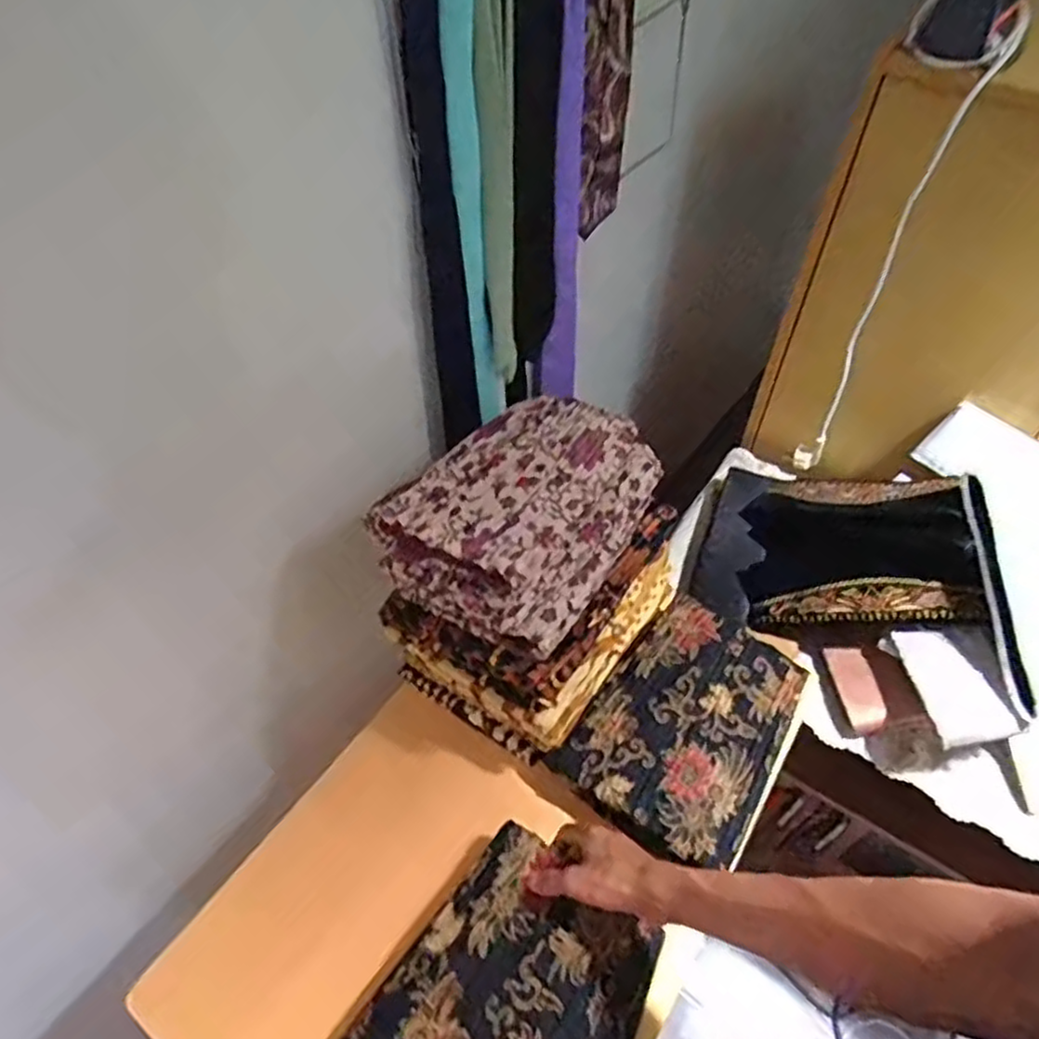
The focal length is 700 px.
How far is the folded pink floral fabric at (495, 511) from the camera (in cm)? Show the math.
Edge pixels: (581, 401), (436, 616)
Real size ≈ 25.0 cm
Apparent size = √((581 - 436)² + (616 - 401)²) = 259 px
Depth = focal length × real size / apparent size = 700 × 25.0 / 259 = 67.6 cm
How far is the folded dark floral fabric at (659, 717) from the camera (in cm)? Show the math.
Edge pixels: (764, 641), (624, 830)
Real size ≈ 24.4 cm
Apparent size = √((764 - 624)² + (830 - 641)²) = 235 px
Depth = focal length × real size / apparent size = 700 × 24.4 / 235 = 72.7 cm
